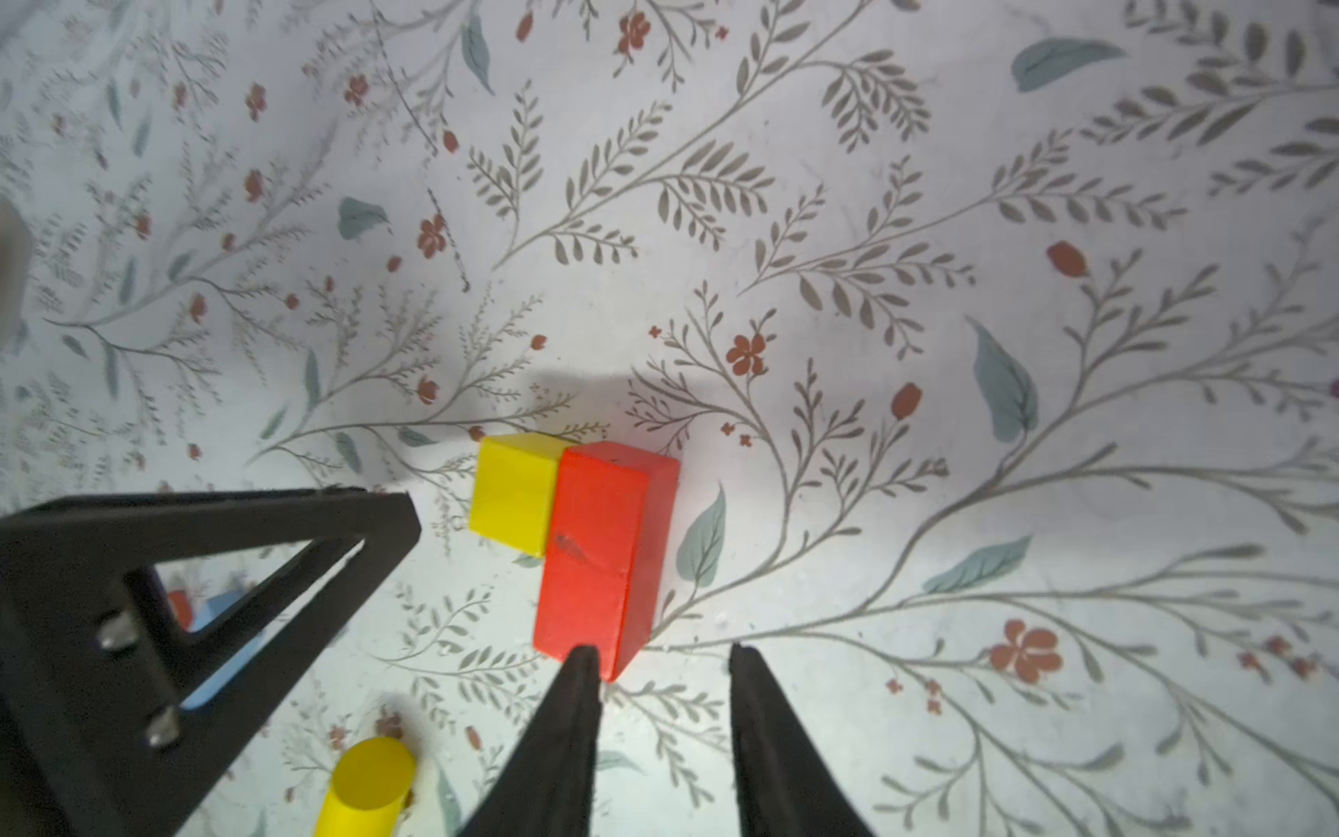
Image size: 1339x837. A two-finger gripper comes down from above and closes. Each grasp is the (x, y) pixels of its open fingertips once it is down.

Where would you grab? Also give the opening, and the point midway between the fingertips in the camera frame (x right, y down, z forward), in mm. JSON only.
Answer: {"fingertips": [[537, 407], [637, 666]], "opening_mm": 90, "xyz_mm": [-28, 41, 163]}

